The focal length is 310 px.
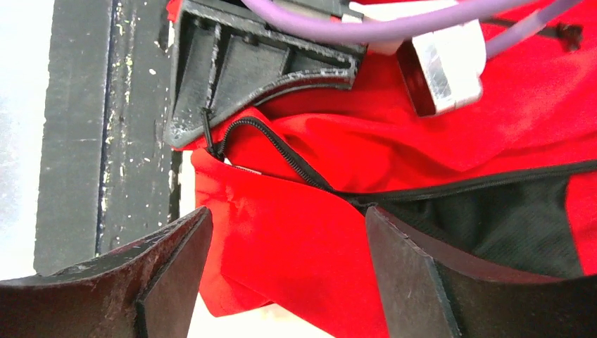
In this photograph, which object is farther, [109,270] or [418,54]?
[418,54]

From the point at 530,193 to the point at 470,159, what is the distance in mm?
88

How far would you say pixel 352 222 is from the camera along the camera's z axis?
0.167 meters

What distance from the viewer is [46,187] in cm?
25.7

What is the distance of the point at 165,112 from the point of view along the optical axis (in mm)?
264

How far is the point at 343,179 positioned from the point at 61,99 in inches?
10.12

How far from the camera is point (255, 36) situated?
15.6 centimetres

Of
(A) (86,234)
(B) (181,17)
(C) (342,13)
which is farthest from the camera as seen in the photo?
(A) (86,234)

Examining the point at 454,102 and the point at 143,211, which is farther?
the point at 143,211

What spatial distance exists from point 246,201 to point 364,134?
0.081 meters

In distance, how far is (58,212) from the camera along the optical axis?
25.5cm

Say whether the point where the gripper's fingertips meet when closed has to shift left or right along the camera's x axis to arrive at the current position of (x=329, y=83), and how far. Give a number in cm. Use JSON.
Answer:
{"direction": "right", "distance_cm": 2.0}

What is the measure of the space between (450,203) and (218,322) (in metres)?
0.207

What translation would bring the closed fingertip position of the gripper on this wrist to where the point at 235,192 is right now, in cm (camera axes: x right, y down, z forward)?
(-3.4, -0.7, 3.5)

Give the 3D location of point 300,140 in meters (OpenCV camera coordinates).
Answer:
(0.001, -0.018, 0.177)

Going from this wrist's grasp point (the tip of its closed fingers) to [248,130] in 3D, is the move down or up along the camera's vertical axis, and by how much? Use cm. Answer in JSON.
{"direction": "up", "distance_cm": 4.4}

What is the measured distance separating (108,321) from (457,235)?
21.8cm

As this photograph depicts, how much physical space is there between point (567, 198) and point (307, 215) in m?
0.196

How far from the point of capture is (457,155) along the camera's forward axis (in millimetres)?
178

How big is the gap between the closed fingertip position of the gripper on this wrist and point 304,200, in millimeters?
24

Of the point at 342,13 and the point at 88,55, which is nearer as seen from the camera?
the point at 342,13

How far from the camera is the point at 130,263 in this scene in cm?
7.9

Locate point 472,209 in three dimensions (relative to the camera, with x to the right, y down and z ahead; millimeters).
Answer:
(126, 28, 221)

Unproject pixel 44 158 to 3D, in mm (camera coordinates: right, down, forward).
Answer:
(-219, -11, 259)

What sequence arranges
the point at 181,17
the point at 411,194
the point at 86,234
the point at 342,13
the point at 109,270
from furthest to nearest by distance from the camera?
the point at 86,234 > the point at 411,194 > the point at 181,17 > the point at 342,13 > the point at 109,270

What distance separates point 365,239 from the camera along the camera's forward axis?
6.58 inches

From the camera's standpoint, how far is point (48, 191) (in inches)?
10.11
